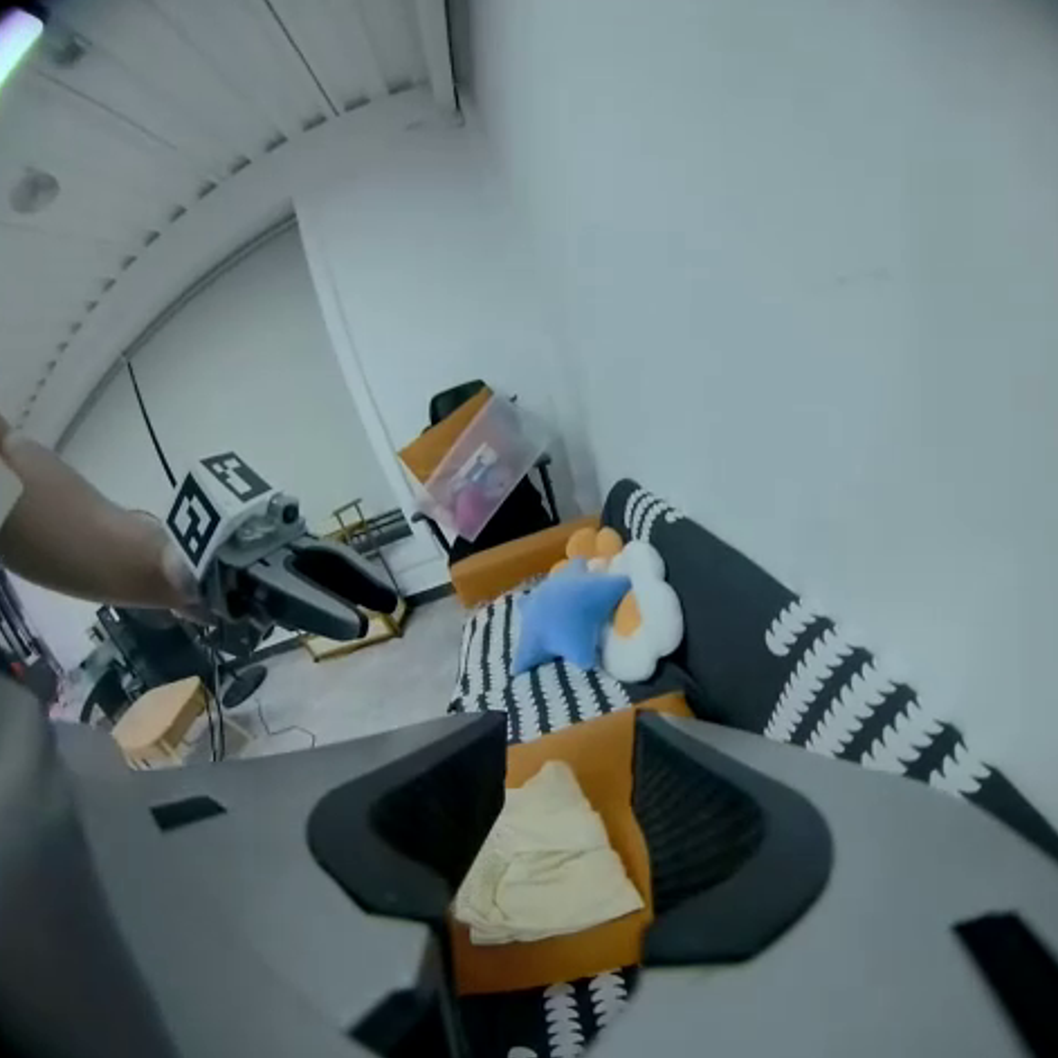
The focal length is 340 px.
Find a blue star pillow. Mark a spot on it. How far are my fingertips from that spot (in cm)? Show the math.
Where the fingertips would meet: at (555, 707), depth ≈ 10.7 cm
Blue star pillow: at (564, 616), depth ≈ 76.5 cm
Forward = object depth − fingertip depth = 76.5 − 10.7 = 65.8 cm
Right of the fingertips ≈ -1.8 cm
Down from the fingertips ≈ 10.3 cm
Straight-line distance = √(forward² + right² + down²) = √(65.8² + (-1.8)² + 10.3²) = 66.6 cm
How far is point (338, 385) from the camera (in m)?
1.550
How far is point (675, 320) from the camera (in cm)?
48.2
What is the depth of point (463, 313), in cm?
141.0
